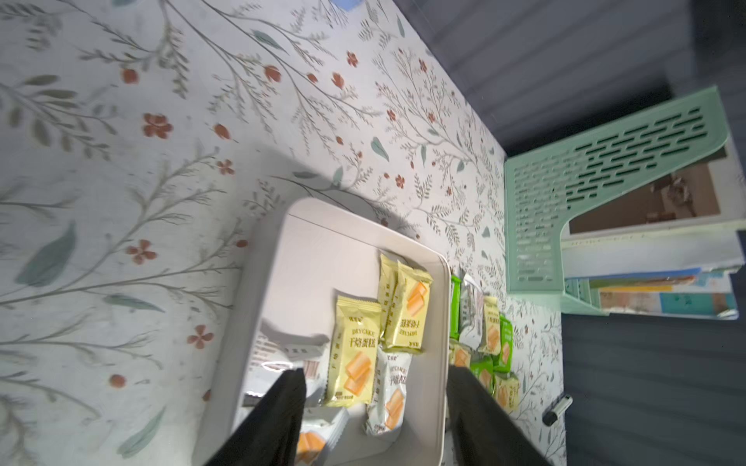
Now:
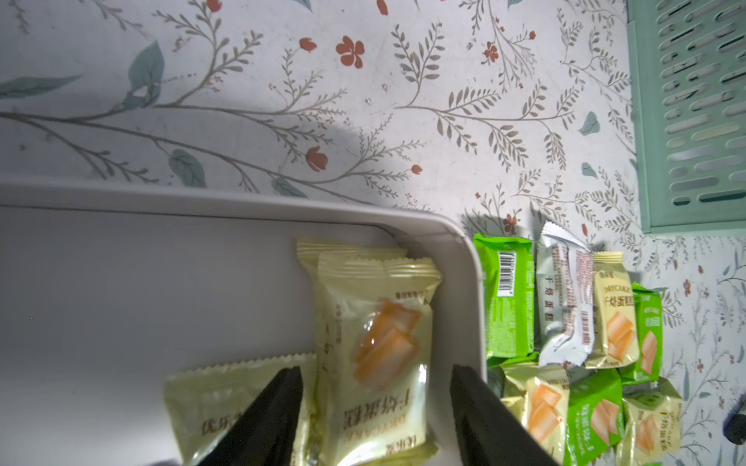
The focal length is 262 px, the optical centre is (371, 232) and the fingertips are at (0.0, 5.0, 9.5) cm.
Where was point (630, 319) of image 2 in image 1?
[498, 330]
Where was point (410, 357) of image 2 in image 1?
[422, 305]
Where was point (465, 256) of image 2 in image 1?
[445, 273]
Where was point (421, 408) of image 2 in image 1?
[422, 332]
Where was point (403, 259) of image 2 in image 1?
[420, 270]
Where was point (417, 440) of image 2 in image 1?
[418, 345]
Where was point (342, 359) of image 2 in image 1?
[403, 298]
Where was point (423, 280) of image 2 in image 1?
[428, 279]
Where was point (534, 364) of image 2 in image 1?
[457, 340]
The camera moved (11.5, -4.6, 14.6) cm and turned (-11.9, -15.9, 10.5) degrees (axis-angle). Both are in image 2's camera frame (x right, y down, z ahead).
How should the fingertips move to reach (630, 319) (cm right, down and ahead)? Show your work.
In image 1: (498, 330)
Lens distortion: small, but non-square pixels can throw off triangulation
Depth ≈ 19.7 cm
Right of the camera ≈ 19.6 cm
Down from the camera ≈ 6.2 cm
Offset = (right, down, depth) − fingertips = (19.6, 6.2, 19.7) − (0.0, 5.0, 9.5) = (19.6, 1.2, 10.2) cm
Between the fingers? no
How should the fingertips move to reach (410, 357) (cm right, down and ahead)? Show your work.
In image 1: (422, 305)
Lens distortion: small
With the camera's turn undone = (422, 305) rotated by (11.9, 15.9, -10.5) degrees = (509, 235)
Parallax in y = 235 − 357 = -122 px
Pixels from centre = 235 − 232 = 3 px
Depth = (focal length × move down − pixels from centre × move ahead) ÷ parallax = (262 × (-4.6) − 3 × 14.6) ÷ (-122) = (-1205.2 − 43.8) ÷ (-122) = -1249 ÷ (-122) = 10.2 cm
Right of the camera ≈ 1.5 cm
Down from the camera ≈ 4.5 cm
Offset = (right, down, depth) − fingertips = (1.5, 4.5, 10.2) − (0.0, 5.0, 9.5) = (1.5, -0.5, 0.7) cm
Between the fingers? maybe
